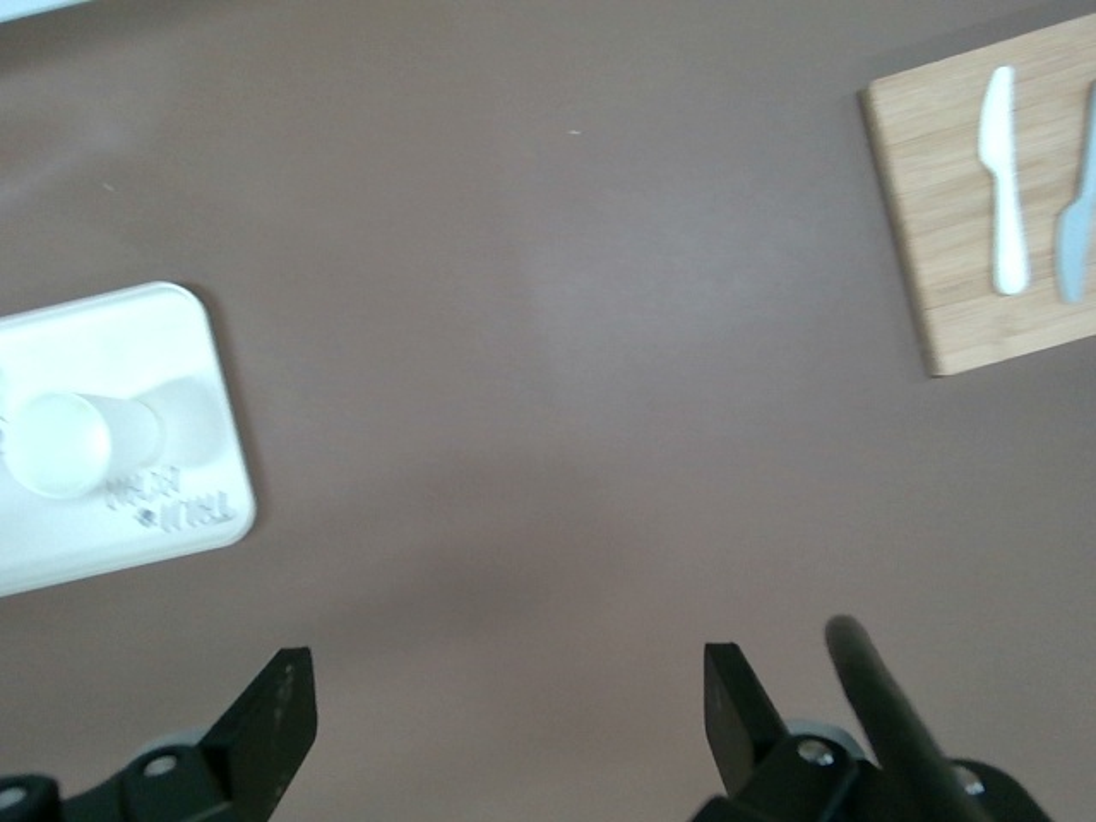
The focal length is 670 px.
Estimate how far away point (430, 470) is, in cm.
54.7
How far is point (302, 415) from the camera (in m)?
0.546
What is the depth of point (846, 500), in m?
0.542
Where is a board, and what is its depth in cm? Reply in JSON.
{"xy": [959, 257], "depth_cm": 51.6}
